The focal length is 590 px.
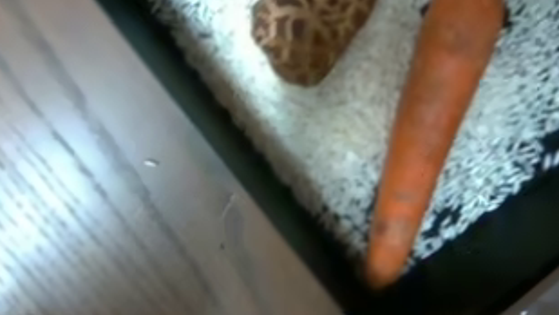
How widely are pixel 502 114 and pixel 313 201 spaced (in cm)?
9.0

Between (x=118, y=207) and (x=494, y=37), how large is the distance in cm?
17.2

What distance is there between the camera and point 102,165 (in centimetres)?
25.7

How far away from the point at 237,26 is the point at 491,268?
0.499ft

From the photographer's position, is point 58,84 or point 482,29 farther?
point 58,84

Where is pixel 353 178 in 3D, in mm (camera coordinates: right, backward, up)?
(32, -262, -9)

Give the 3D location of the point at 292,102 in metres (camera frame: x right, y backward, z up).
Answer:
(0.005, -0.253, 0.023)

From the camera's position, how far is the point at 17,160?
0.254 m

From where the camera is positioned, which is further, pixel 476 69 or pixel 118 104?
pixel 118 104

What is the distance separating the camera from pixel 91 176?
258 mm

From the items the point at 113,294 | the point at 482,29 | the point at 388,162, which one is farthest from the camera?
the point at 113,294

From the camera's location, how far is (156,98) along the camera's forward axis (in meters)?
0.252

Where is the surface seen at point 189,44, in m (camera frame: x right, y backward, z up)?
(-0.038, -0.248, 0.047)

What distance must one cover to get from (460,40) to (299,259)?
0.112 m

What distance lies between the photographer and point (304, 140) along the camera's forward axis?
25.7cm

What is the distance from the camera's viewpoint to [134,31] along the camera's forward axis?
0.790ft

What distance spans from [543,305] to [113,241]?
0.669 feet

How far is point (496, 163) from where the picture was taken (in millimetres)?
265

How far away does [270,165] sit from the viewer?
259 mm

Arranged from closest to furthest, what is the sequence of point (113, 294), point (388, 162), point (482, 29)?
point (482, 29)
point (388, 162)
point (113, 294)

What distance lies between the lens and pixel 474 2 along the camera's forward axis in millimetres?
222

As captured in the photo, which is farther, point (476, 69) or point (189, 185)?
point (189, 185)

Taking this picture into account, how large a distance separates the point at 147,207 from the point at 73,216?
3.4cm
